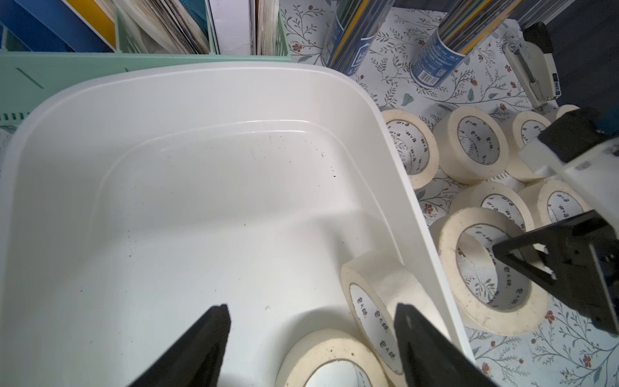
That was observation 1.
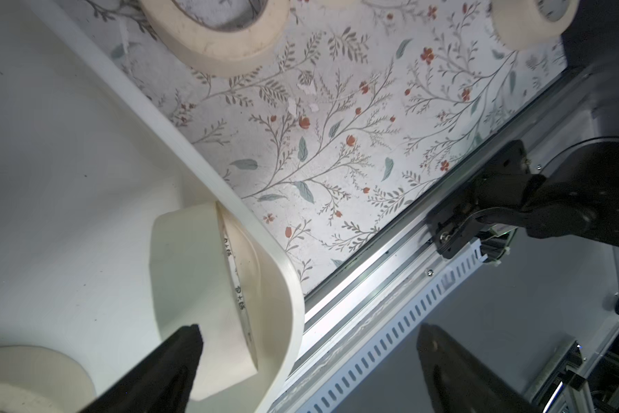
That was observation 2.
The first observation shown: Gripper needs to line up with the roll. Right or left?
Right.
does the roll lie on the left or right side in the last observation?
Right.
